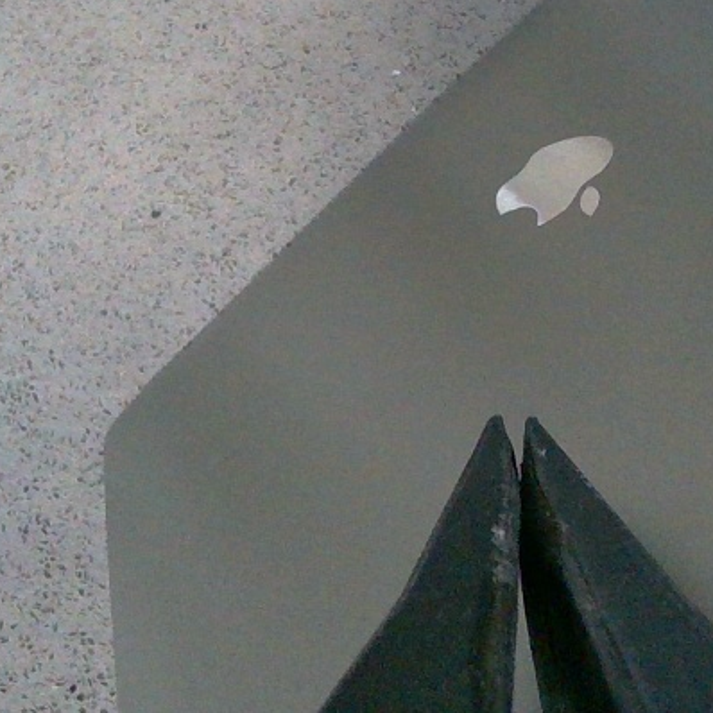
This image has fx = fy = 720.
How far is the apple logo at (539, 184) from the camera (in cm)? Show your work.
Physical size ~ 3.7 cm
Edges: (497, 194), (602, 171)
Size in pixels = sqrt((602 - 497)**2 + (194 - 171)**2) = 107 px
Depth = focal length * physical size / size in pixels = 720 * 3.7 / 107 = 24.9 cm
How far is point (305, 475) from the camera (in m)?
0.232
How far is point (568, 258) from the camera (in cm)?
23.5
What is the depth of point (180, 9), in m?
0.327
